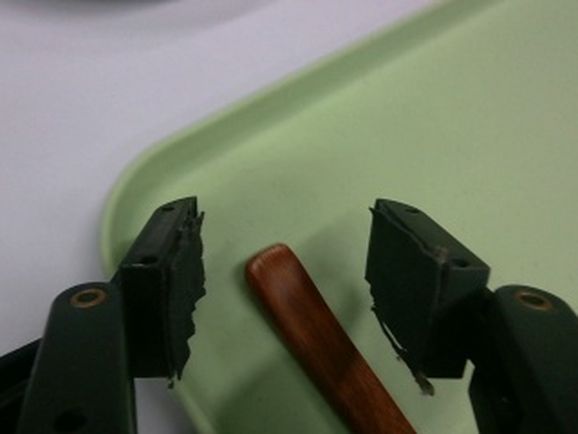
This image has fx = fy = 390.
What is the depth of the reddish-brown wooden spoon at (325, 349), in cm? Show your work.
Physical span ≈ 1.5 cm
Opposite edges: (301, 366), (347, 335)
Span in pixels = sqrt((347 - 301)^2 + (366 - 335)^2) = 55 px
Depth = focal length * physical span / span in pixels = 390 * 1.5 / 55 = 10.6 cm
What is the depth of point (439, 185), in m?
0.134
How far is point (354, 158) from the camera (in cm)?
13.7
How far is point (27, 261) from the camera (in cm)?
11.7
